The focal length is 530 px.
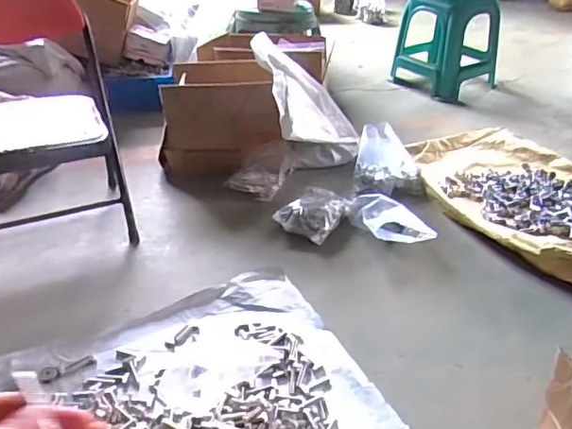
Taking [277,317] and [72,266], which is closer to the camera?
[277,317]

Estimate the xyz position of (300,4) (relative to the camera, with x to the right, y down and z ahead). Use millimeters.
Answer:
(53, -773, 1942)

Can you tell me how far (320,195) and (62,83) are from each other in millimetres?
1047

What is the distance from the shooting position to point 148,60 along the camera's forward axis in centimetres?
198.2

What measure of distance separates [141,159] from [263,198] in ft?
1.342

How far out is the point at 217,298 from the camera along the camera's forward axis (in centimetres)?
108.9

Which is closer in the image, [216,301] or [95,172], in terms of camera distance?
[216,301]

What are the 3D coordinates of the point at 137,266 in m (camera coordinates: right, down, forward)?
(-0.334, 0.118, 1.210)

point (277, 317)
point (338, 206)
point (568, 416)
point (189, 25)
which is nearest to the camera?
point (568, 416)

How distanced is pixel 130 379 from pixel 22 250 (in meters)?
0.516

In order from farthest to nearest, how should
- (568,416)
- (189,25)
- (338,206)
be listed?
(189,25) → (338,206) → (568,416)

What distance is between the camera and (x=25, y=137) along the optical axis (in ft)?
3.833

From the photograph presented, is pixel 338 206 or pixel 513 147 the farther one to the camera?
pixel 513 147

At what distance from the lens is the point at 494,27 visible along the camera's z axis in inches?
81.90

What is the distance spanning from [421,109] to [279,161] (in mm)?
802

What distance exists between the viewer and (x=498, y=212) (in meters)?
1.334

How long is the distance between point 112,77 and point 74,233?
86.9 centimetres

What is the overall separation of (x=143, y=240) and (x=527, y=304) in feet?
2.867

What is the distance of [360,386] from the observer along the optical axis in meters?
0.892

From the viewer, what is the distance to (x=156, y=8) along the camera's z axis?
2.067 meters

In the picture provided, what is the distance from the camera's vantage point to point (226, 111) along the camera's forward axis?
4.782 feet

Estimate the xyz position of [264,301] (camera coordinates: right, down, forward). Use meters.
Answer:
(-0.043, 0.177, 1.071)

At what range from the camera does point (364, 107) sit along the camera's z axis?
78.85 inches
